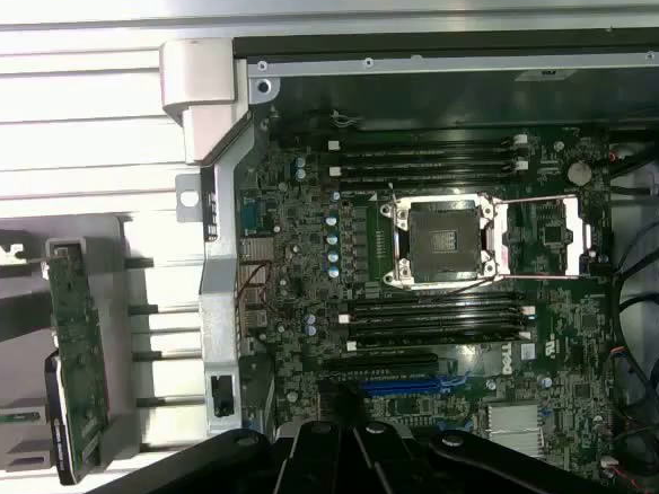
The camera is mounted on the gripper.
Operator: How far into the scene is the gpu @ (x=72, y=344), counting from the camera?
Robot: 29.8 centimeters.
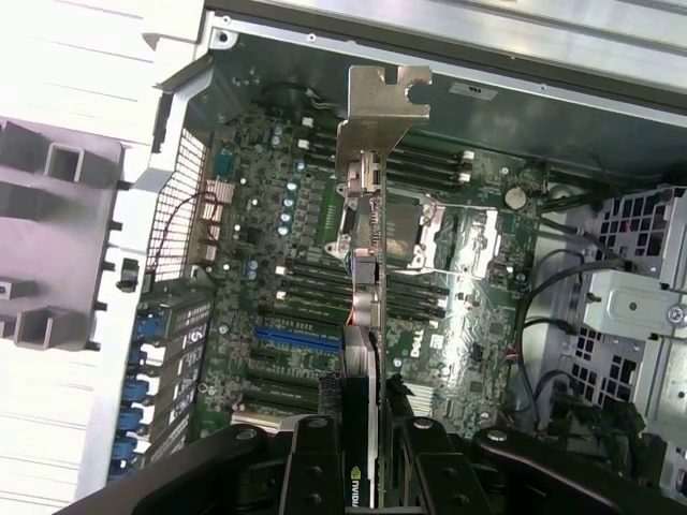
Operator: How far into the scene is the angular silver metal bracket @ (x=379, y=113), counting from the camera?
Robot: 13.0 centimeters.
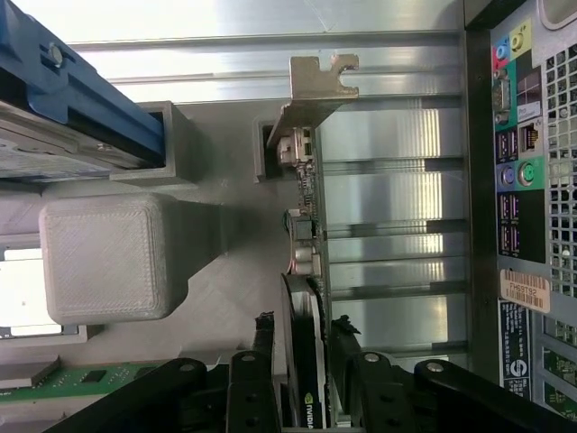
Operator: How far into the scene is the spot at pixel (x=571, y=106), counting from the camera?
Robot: 15.3 centimeters.
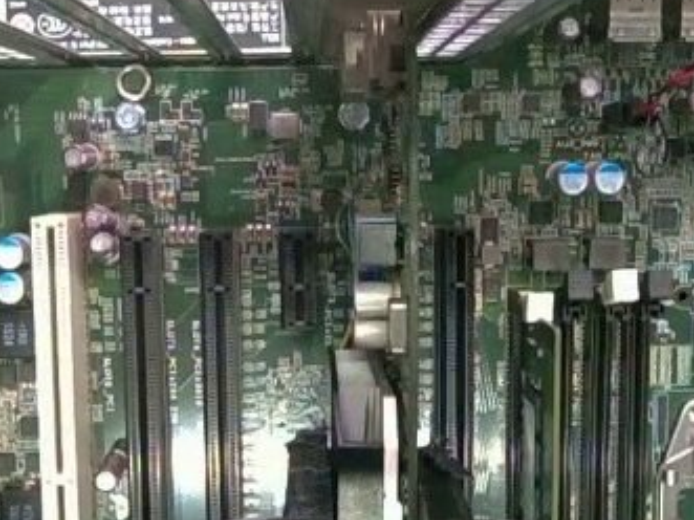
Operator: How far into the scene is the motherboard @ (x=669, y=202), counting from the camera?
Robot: 22.0 centimeters.
